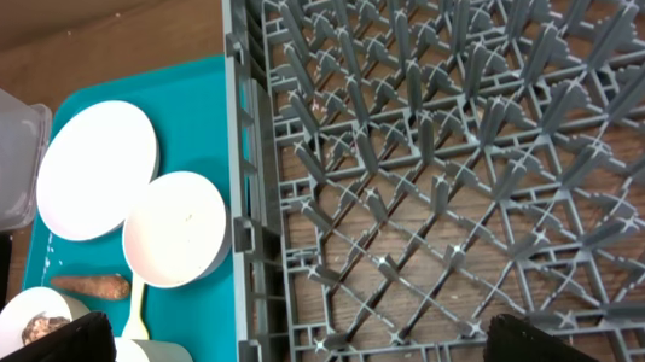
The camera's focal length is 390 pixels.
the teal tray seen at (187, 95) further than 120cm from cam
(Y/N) N
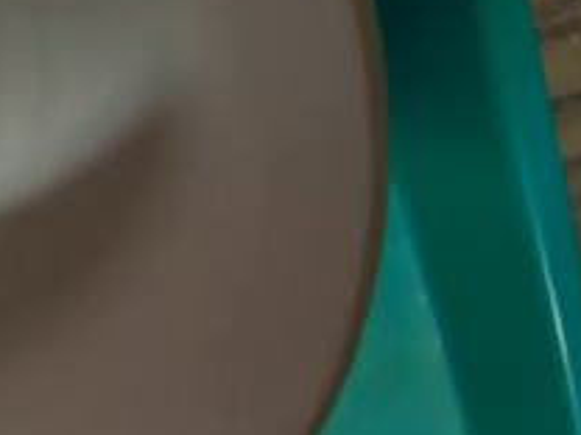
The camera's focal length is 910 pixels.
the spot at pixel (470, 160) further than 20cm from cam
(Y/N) N
